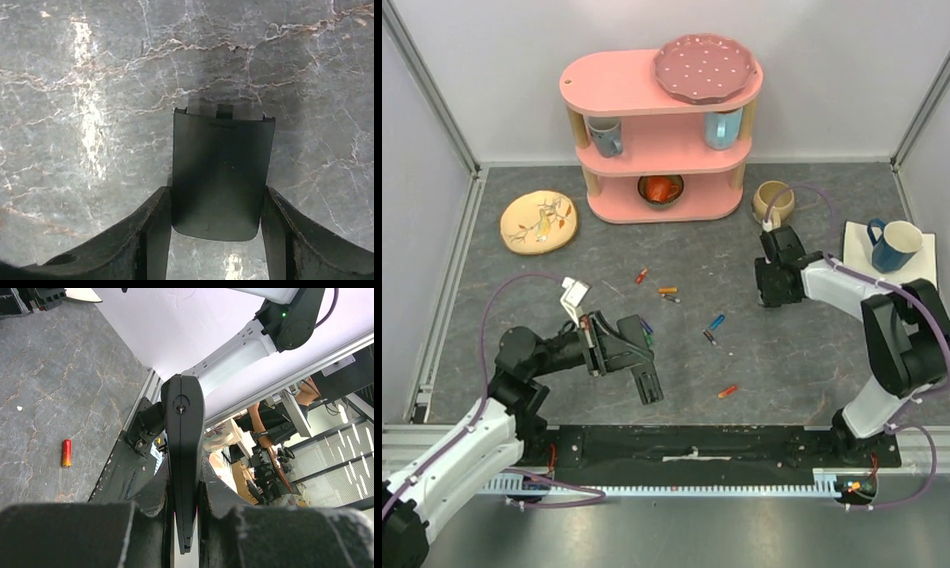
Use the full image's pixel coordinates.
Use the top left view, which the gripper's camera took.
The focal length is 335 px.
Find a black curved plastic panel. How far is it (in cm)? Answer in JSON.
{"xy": [220, 169], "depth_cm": 13.3}
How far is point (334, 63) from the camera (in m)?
0.13
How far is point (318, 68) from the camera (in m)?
0.13
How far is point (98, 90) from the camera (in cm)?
13.6
